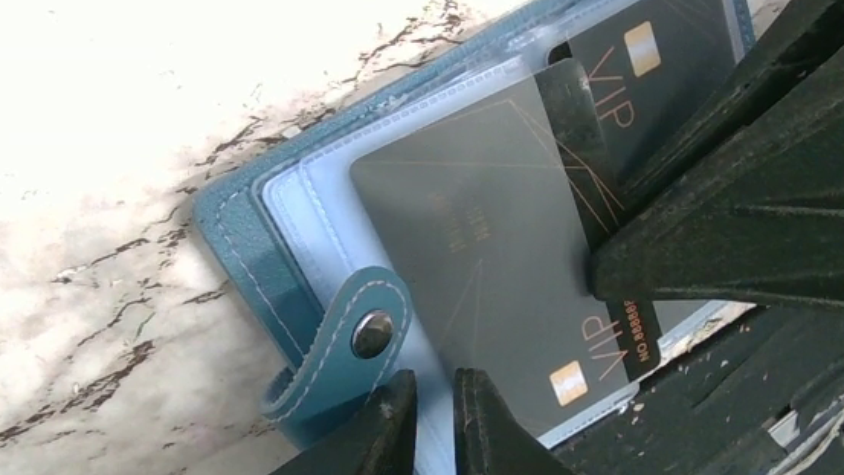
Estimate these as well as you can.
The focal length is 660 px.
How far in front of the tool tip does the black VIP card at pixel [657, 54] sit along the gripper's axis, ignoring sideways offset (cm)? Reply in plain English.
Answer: The forward distance from the fingertips along the gripper's pointing direction to the black VIP card at pixel [657, 54] is 7 cm.
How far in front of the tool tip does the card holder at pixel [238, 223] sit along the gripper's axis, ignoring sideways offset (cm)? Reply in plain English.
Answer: The forward distance from the fingertips along the gripper's pointing direction to the card holder at pixel [238, 223] is 1 cm.
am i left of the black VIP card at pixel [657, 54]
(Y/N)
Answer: Y
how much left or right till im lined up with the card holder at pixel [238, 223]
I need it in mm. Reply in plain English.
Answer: The left/right gap between the gripper fingers and the card holder at pixel [238, 223] measures 36 mm left.
